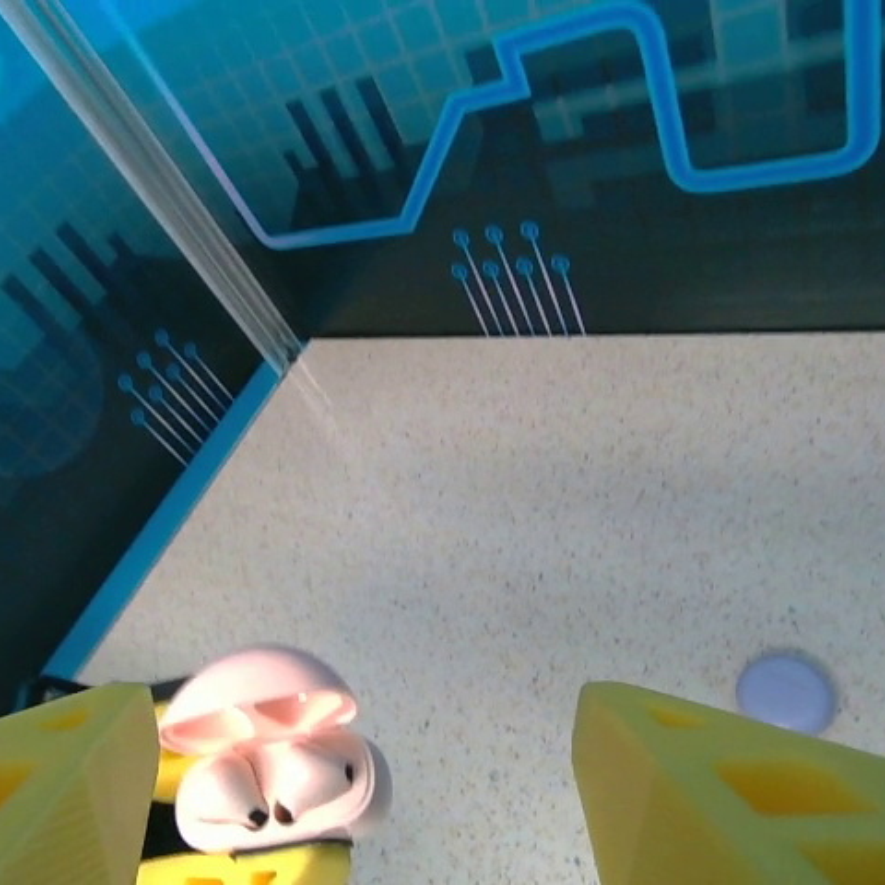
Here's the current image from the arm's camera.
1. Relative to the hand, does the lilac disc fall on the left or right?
The lilac disc? right.
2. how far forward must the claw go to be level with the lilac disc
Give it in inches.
10 inches more.
